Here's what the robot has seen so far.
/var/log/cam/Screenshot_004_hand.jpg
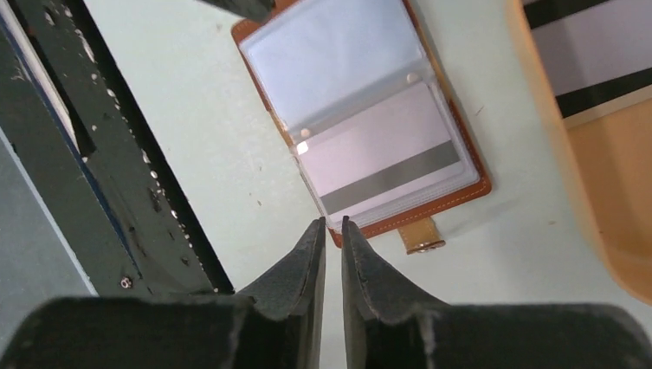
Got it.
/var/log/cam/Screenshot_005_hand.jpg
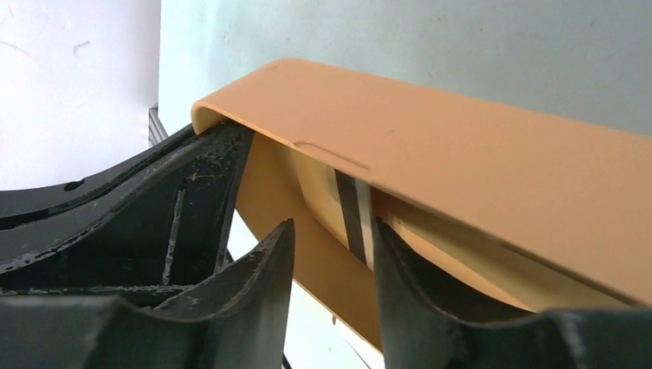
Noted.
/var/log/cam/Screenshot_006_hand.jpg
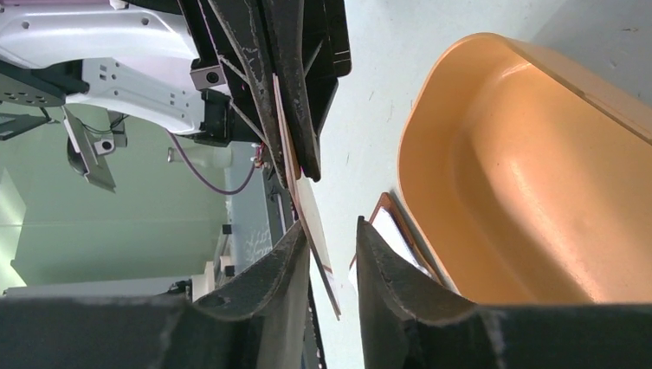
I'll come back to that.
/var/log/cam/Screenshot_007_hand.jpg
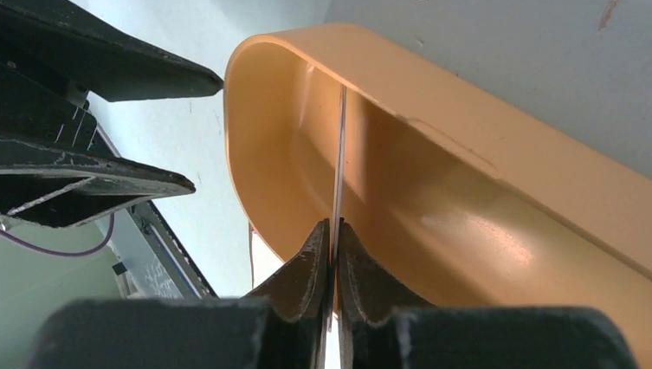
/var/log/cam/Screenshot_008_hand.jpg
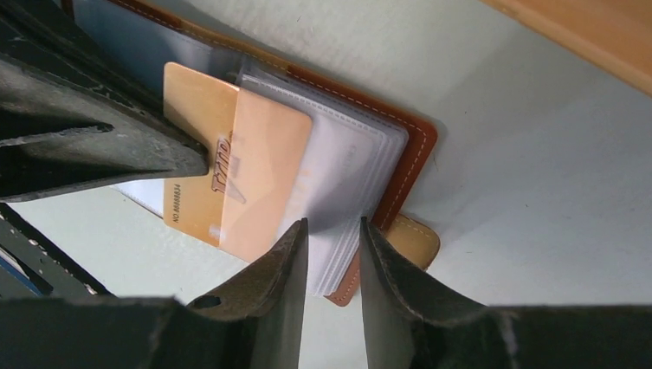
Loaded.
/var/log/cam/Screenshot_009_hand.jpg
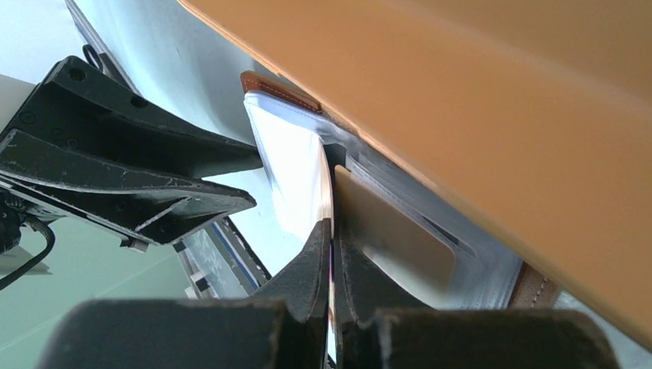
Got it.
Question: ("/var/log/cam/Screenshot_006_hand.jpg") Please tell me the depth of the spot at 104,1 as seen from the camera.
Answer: 286 millimeters.

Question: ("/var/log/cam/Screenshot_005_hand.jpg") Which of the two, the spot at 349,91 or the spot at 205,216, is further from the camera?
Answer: The spot at 205,216.

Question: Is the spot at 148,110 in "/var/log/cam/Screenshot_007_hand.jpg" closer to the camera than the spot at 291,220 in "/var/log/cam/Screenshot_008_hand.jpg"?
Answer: Nope.

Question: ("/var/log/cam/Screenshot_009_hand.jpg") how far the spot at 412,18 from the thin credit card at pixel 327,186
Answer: 75 millimeters.

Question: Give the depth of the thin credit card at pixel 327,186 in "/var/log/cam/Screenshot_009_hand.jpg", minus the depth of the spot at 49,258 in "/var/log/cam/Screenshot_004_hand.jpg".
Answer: -194 millimeters.

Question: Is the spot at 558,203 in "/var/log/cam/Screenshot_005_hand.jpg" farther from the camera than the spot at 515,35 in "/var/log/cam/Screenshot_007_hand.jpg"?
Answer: Nope.

